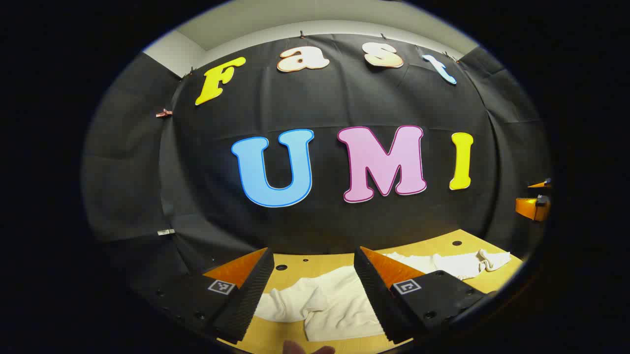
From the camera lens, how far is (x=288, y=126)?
1.826ft

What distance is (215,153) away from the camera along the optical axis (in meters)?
0.59

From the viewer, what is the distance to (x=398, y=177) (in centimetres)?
53.1

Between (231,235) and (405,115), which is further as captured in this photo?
(231,235)

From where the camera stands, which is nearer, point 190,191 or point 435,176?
point 435,176

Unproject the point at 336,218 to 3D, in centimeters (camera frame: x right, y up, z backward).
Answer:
(8.9, -17.8, -60.7)

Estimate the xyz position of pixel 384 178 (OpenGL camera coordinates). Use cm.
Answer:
(25.4, 0.3, -53.8)

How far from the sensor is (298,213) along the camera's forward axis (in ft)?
2.03

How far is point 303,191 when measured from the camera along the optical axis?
1.920ft

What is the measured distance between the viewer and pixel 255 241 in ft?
2.32

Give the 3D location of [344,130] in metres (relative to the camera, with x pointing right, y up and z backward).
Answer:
(0.108, 0.199, -0.533)

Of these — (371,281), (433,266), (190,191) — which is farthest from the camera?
(190,191)

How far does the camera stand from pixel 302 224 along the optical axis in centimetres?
63.4

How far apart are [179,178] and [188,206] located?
174 mm

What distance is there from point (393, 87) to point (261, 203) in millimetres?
763

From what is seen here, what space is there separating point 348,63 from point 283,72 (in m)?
0.29

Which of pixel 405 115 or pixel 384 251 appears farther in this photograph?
pixel 384 251

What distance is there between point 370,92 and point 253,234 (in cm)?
88.5

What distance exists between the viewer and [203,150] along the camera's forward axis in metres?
0.59

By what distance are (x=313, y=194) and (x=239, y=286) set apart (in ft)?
1.72

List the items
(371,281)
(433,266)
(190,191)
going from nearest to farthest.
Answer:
(371,281) < (433,266) < (190,191)

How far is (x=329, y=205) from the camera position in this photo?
595 mm

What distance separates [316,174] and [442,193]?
20.94 inches
